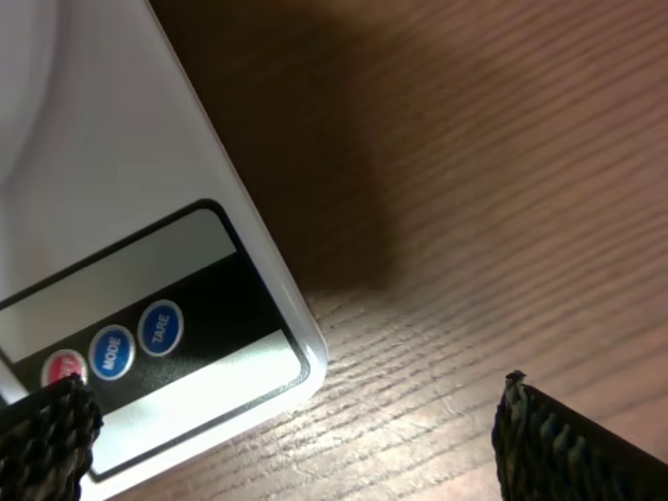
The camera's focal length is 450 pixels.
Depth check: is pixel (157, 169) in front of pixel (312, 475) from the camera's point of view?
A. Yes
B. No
A.

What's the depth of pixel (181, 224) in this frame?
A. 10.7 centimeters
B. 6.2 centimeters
A.

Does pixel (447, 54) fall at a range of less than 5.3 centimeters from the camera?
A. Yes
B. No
B.

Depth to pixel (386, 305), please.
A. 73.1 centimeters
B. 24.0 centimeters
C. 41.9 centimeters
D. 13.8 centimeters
D.

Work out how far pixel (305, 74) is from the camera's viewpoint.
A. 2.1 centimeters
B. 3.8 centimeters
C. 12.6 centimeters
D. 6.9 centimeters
C.

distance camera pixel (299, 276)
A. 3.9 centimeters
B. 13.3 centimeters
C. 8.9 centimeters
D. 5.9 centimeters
B.

